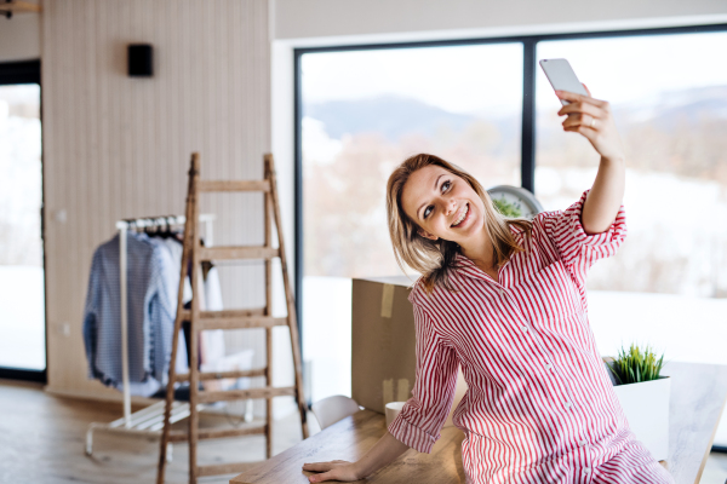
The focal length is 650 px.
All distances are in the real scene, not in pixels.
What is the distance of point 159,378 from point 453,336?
2.53 metres

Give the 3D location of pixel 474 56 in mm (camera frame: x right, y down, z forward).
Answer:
(621, -1042, 3625)

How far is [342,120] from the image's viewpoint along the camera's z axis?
3.94m

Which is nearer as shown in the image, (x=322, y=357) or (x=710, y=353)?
(x=710, y=353)

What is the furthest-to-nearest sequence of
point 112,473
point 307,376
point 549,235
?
point 307,376
point 112,473
point 549,235

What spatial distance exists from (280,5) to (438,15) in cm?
92

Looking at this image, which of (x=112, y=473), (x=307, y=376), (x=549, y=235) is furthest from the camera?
(x=307, y=376)

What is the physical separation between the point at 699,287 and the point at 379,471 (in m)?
2.68

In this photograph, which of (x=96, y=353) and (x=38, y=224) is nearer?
(x=96, y=353)

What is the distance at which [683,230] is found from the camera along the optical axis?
133 inches

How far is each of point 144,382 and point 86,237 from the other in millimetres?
1329

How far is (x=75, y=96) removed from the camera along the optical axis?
4.20m

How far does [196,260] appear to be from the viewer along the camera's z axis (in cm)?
274

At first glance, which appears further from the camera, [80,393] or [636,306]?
[80,393]

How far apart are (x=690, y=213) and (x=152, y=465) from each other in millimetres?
3035

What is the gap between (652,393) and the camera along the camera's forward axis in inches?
52.1

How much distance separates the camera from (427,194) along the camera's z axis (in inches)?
49.6

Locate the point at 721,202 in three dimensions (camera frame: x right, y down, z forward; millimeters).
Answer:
(1842, -203, 3330)

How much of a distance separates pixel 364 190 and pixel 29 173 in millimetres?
2450

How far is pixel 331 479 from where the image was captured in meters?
1.26

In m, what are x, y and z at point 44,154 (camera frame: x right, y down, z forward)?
(-2.13, -0.59, 4.33)

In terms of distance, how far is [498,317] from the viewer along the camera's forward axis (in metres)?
1.18

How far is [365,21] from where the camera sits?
3.56 metres
